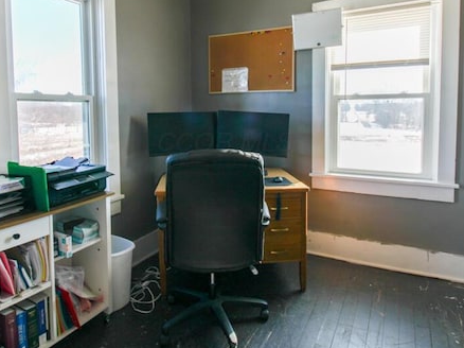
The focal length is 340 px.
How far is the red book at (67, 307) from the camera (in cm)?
182.2
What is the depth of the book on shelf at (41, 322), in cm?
169.2
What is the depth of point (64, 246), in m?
1.795
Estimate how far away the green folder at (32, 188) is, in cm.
164.8
